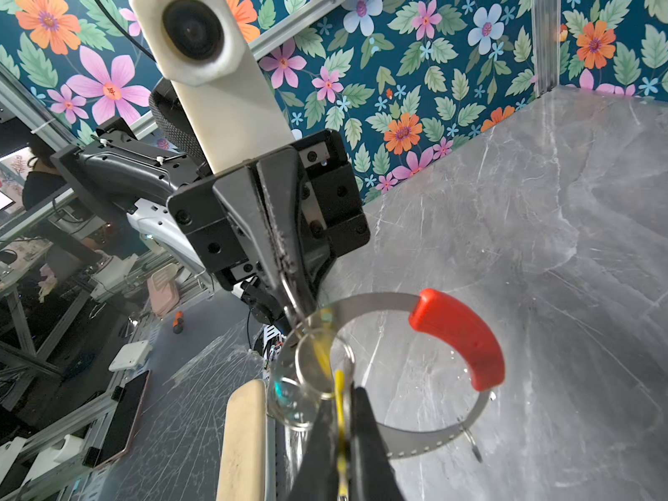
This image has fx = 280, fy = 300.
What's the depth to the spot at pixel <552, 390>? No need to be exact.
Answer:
30 cm
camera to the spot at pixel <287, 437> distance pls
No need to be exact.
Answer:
41 cm
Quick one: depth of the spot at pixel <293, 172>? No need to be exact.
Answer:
13 cm
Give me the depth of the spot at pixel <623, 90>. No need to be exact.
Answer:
54 cm
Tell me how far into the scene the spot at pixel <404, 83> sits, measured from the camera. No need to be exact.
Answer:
65 cm
